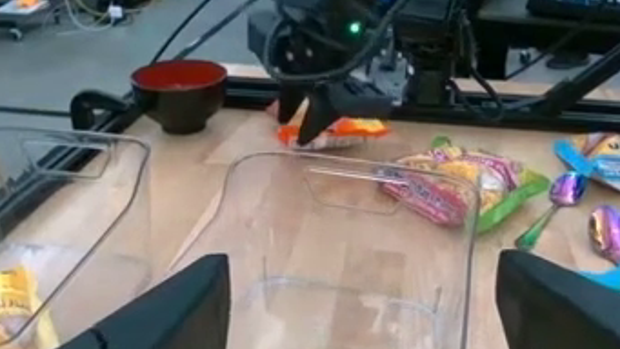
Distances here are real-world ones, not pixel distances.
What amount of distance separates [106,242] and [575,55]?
765 mm

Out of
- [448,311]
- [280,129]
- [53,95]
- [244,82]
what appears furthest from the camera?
[53,95]

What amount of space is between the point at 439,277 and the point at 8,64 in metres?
3.53

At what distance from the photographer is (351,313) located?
0.43 m

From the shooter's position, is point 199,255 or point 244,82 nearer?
point 199,255

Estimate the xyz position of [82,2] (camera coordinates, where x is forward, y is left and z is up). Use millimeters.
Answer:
(4292, 1678, 1268)

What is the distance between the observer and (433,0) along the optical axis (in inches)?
25.92

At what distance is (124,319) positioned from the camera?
0.08 meters

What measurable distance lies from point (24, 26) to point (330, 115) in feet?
13.45

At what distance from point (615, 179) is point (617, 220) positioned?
0.08m

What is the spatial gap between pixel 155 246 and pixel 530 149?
1.379 ft

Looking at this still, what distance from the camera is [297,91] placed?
24.06 inches

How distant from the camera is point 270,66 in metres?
0.50

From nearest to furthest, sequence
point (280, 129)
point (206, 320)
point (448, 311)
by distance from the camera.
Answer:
1. point (206, 320)
2. point (448, 311)
3. point (280, 129)

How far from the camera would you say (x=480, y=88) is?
0.78 meters

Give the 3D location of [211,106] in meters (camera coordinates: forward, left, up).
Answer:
(0.682, 0.114, 0.079)

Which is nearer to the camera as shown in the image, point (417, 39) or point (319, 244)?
point (319, 244)

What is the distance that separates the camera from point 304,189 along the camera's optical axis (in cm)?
56.6

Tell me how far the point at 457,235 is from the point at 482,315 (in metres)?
0.10

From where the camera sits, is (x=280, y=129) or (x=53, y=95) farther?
(x=53, y=95)

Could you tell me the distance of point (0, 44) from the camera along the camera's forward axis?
12.270 ft

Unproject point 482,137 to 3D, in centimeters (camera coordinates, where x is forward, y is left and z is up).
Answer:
(69.0, -20.2, 4.4)

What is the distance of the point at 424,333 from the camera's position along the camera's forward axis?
412mm
